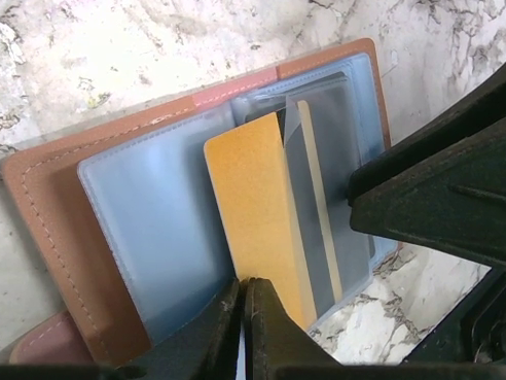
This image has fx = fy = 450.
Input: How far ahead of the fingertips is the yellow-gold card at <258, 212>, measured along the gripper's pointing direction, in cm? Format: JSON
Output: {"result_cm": 2.1}
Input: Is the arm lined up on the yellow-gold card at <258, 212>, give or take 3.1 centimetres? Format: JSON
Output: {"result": true}
